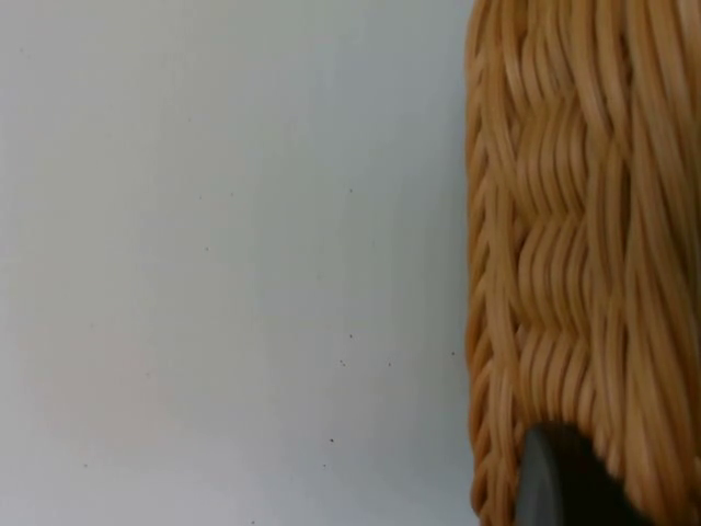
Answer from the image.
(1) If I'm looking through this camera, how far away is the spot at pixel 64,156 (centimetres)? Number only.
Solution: 17.0
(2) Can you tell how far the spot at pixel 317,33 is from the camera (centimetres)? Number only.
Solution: 19.9
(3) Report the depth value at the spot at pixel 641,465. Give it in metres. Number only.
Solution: 0.086
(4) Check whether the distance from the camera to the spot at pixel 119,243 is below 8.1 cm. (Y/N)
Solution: N.
